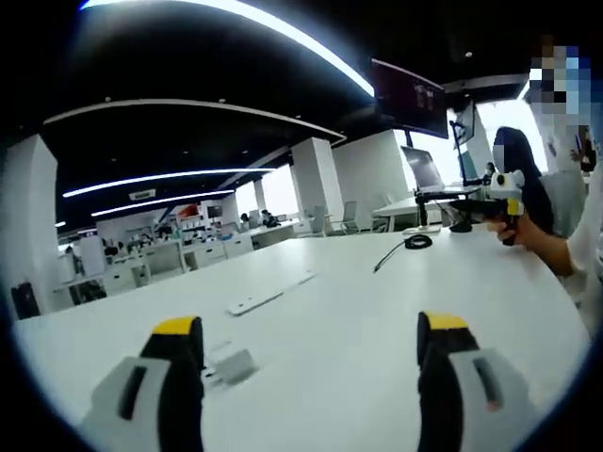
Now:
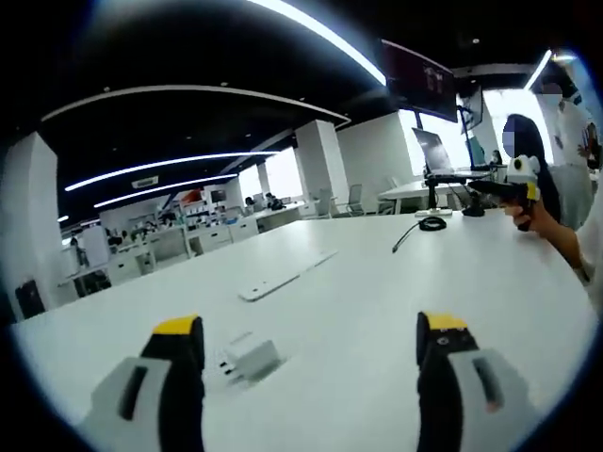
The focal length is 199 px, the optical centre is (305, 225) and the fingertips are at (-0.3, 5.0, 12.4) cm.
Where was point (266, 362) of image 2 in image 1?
[242, 368]
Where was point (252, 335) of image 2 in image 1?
[231, 344]
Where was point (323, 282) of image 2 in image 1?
[307, 300]
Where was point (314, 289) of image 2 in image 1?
[297, 306]
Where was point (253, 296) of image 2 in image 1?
[239, 310]
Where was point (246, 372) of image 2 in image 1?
[225, 376]
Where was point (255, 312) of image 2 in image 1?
[240, 325]
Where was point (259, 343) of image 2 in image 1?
[235, 351]
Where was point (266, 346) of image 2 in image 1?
[241, 354]
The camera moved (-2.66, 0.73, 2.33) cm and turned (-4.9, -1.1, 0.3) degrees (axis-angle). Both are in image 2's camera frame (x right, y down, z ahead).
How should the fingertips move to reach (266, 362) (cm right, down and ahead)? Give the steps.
In image 1: (242, 368)
Lens distortion: too large to triangulate
Depth: about 16.9 cm
Right of the camera: about -4.1 cm
Down from the camera: about 14.3 cm
From the fingertips = (right, down, depth) - fingertips = (-4.1, 14.3, 16.9) - (-0.3, 5.0, 12.4) = (-3.8, 9.3, 4.5) cm
Would closing now pinch that exact spot? no
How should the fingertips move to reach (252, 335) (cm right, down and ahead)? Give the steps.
In image 1: (231, 344)
Lens distortion: too large to triangulate
Depth: about 18.6 cm
Right of the camera: about -5.7 cm
Down from the camera: about 11.9 cm
From the fingertips = (right, down, depth) - fingertips = (-5.7, 11.9, 18.6) - (-0.3, 5.0, 12.4) = (-5.4, 6.9, 6.2) cm
Would closing now pinch that exact spot? no
